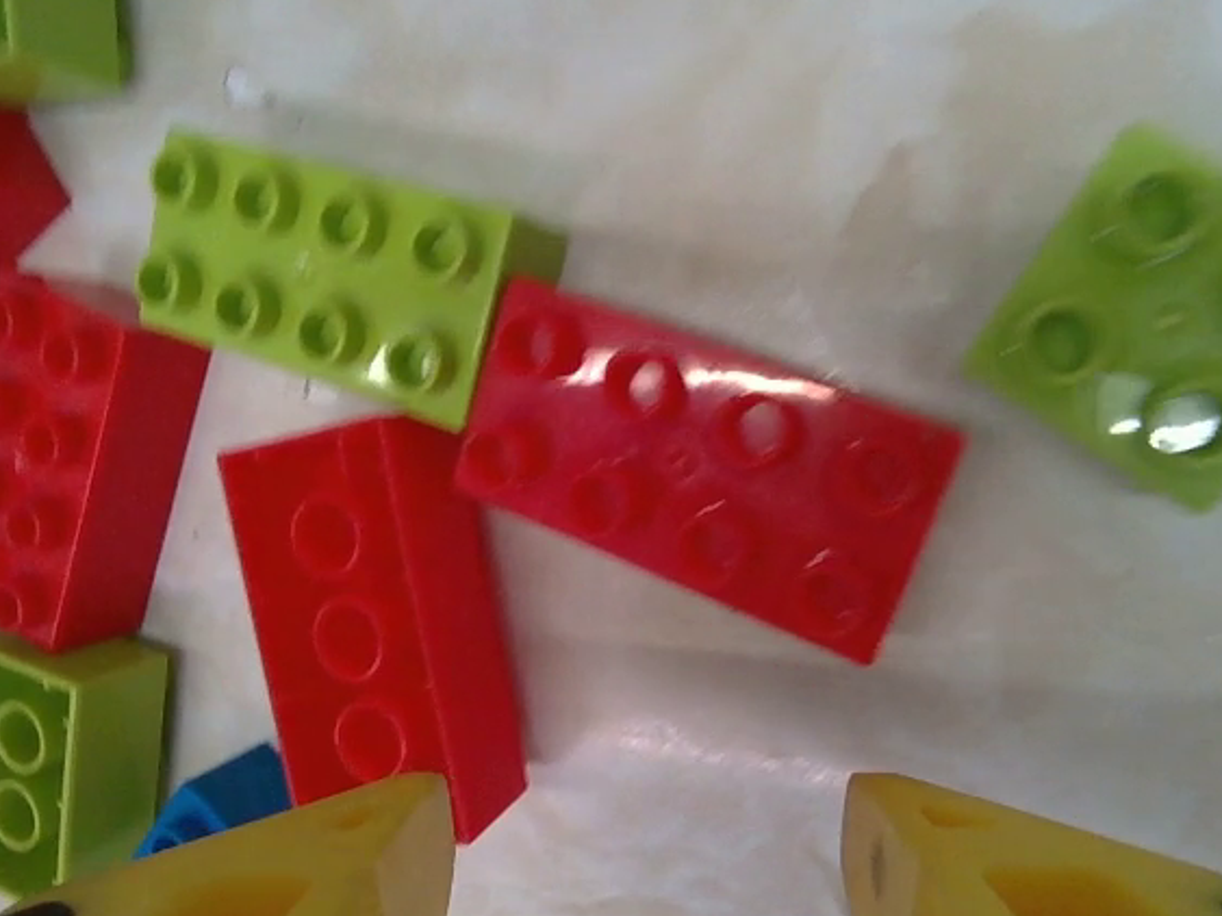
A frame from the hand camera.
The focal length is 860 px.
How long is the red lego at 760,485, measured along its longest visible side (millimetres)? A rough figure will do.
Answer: 62
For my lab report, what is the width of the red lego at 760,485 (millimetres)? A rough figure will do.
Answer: 31
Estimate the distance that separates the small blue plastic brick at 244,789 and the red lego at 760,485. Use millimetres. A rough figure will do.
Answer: 112
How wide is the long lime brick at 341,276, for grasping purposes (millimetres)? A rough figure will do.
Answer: 30
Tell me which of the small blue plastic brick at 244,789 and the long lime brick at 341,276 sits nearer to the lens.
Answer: long lime brick
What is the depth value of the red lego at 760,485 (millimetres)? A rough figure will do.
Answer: 108
